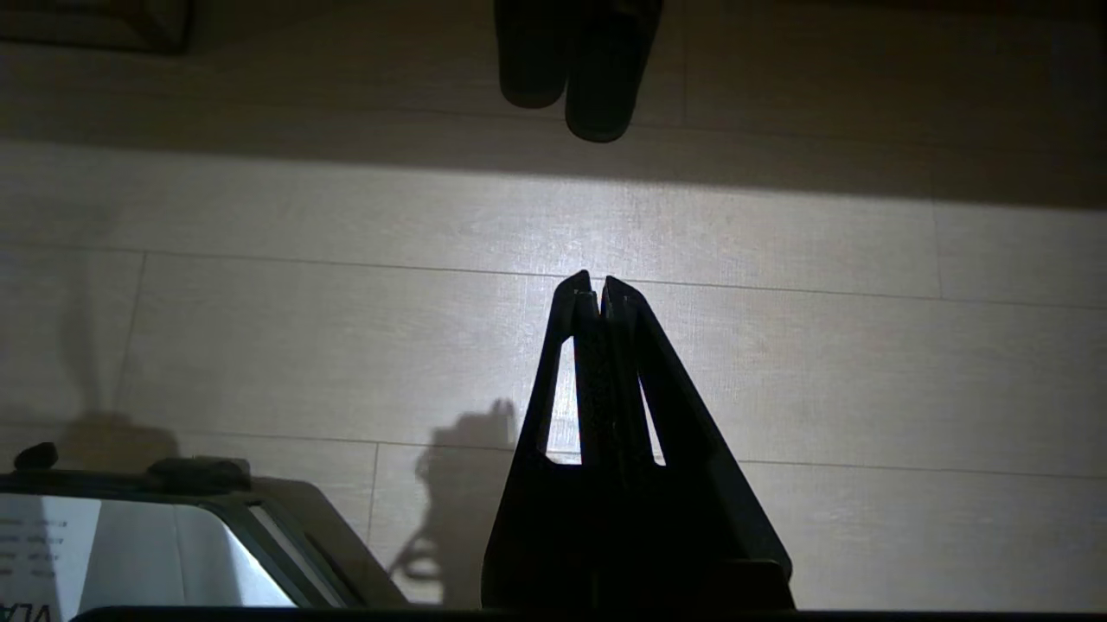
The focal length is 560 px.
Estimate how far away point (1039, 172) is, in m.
0.676
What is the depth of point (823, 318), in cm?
63.9
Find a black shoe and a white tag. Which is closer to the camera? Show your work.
Black shoe: at (620, 27), depth ≈ 65.8 cm
White tag: at (47, 523), depth ≈ 34.4 cm
Comparison: 34.4 < 65.8
Closer to the camera: white tag
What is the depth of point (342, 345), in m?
0.618
